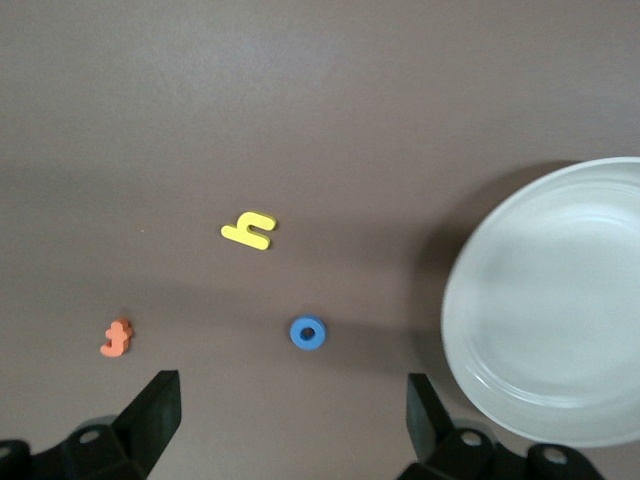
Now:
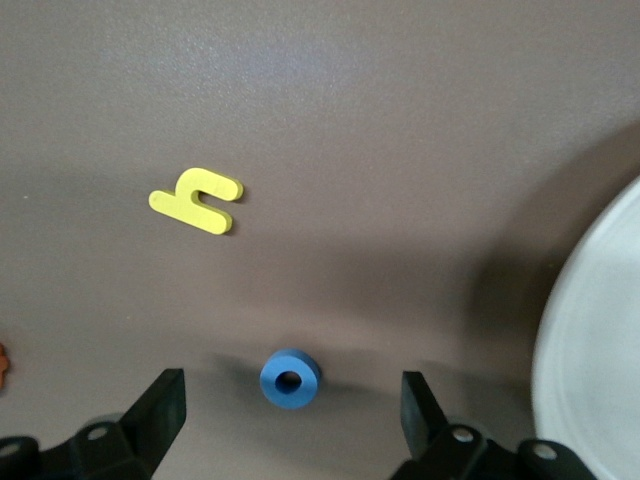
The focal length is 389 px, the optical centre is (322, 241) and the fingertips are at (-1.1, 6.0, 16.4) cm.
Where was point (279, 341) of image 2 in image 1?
[300, 310]
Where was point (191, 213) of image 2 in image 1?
[246, 238]
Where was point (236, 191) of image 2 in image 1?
[273, 224]
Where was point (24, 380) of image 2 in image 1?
[142, 342]
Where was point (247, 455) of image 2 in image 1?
[282, 380]
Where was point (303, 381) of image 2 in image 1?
[316, 333]
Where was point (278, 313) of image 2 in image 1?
[299, 293]
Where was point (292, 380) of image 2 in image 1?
[309, 333]
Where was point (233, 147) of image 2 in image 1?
[268, 198]
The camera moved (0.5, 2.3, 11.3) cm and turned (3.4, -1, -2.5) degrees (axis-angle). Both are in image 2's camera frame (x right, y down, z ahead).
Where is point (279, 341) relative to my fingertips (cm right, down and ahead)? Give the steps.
In image 1: (300, 310)
Lens distortion: small
With the camera's turn undone = (300, 310) rotated by (-3.4, 1, 2.5) degrees = (303, 333)
Parallax in x = 303 - 279 = 24 px
Pixels from centre = 303 - 322 = -19 px
Depth = (focal length * move right - pixels from centre * move ahead) / parallax = (389 * 0.5 - (-19) * 11.3) / 24 = (194.5 - (-214.7)) / 24 = 409.2 / 24 = 17.1 cm
Right of the camera = (x - centre x) * depth / focal length = (279 - 322) * 17.1 / 389 = -1.9 cm
Down from the camera = (y - centre y) * depth / focal length = (341 - 241) * 17.1 / 389 = 4.4 cm
From the fingertips = (right, down, depth) - fingertips = (-1.9, 4.4, 17.1) - (-1.1, 6.0, 16.4) = (-0.8, -1.6, 0.7) cm
Between the fingers? maybe
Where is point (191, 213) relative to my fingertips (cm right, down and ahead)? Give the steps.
In image 1: (246, 238)
Lens distortion: small
With the camera's turn undone = (246, 238) rotated by (-3.4, 1, 2.5) degrees = (253, 258)
Parallax in x = 253 - 191 = 62 px
Pixels from centre = 253 - 322 = -69 px
Depth = (focal length * move right - pixels from centre * move ahead) / parallax = (389 * 0.5 - (-69) * 11.3) / 62 = (194.5 - (-779.7)) / 62 = 974.2 / 62 = 15.7 cm
Right of the camera = (x - centre x) * depth / focal length = (191 - 322) * 15.7 / 389 = -5.3 cm
Down from the camera = (y - centre y) * depth / focal length = (213 - 241) * 15.7 / 389 = -1.1 cm
From the fingertips = (right, down, depth) - fingertips = (-5.3, -1.1, 15.7) - (-1.1, 6.0, 16.4) = (-4.2, -7.1, -0.7) cm
Between the fingers? no
